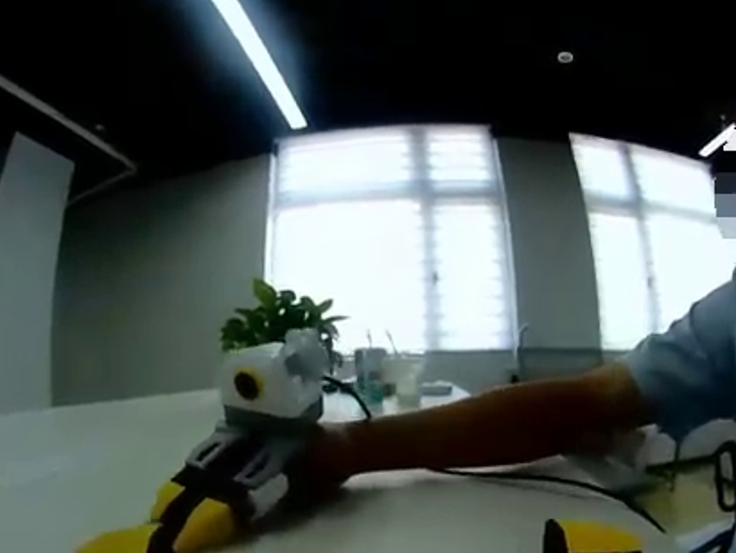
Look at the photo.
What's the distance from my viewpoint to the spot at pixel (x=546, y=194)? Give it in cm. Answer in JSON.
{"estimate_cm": 252}
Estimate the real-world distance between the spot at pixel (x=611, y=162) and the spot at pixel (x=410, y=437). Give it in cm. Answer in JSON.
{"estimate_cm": 313}
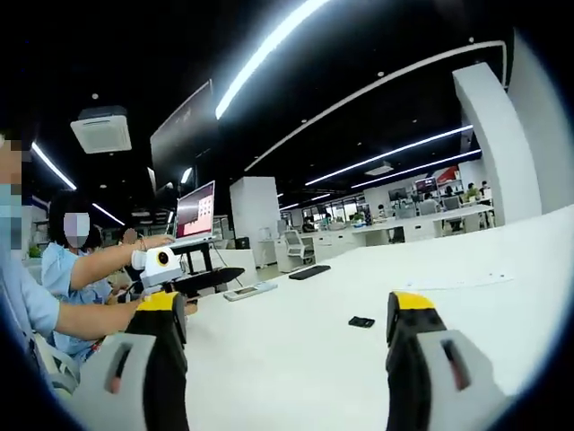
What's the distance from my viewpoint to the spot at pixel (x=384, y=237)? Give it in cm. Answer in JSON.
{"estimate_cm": 281}
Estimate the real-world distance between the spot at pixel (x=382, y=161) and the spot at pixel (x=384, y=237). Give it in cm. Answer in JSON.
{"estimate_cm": 308}
